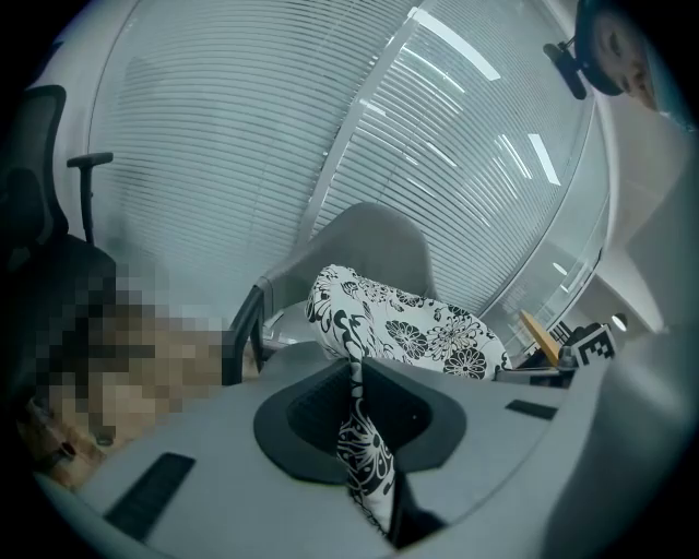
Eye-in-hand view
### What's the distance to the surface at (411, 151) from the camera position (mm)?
378mm

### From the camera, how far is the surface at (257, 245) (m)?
0.498m

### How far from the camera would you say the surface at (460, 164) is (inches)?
15.6in

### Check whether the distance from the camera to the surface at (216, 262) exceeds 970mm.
no

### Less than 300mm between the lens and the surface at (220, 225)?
no

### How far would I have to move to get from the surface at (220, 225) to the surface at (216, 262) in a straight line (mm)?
156mm

